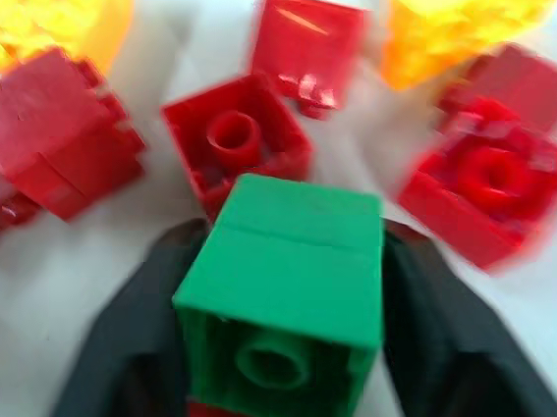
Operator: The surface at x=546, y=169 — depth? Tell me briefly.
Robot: About 96 mm.
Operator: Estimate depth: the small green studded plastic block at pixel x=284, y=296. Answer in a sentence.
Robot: I'd say 63 mm.
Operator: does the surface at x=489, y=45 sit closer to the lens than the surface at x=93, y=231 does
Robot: no
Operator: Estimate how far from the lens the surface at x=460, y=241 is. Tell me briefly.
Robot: Close to 103 mm.
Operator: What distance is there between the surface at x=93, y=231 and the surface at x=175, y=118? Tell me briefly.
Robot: Looks like 42 mm.
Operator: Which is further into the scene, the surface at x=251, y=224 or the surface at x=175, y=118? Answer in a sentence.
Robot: The farther one is the surface at x=175, y=118.
